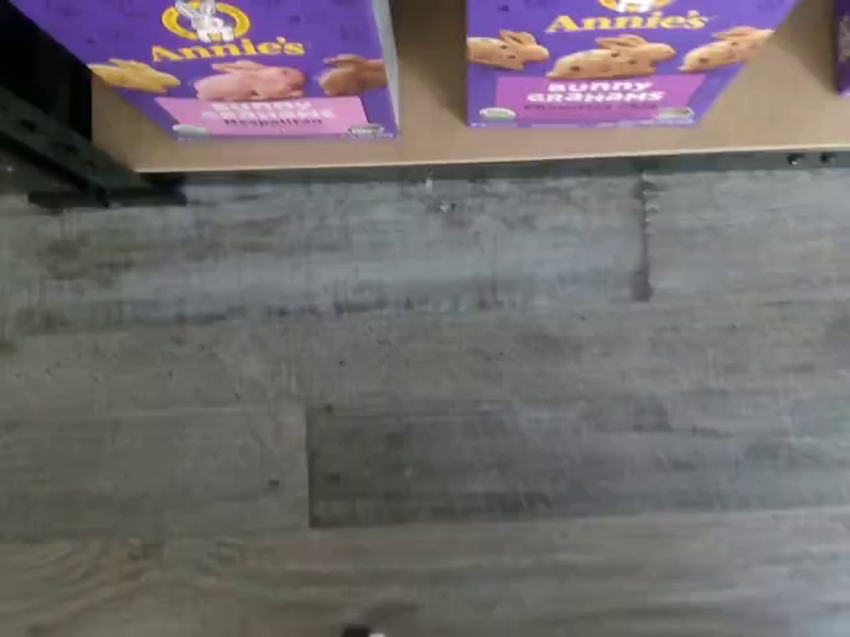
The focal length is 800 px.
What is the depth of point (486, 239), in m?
0.557
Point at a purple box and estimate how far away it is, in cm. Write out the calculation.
Location: (553, 63)
Endpoints: (469, 63), (741, 63)
Size in the image = 741 - 469 = 272 px
Actual size ~ 13.3 cm
Distance = focal length * actual size / size in the image = 800 * 13.3 / 272 = 39.1 cm
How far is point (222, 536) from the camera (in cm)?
54.7
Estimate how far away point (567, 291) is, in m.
0.551
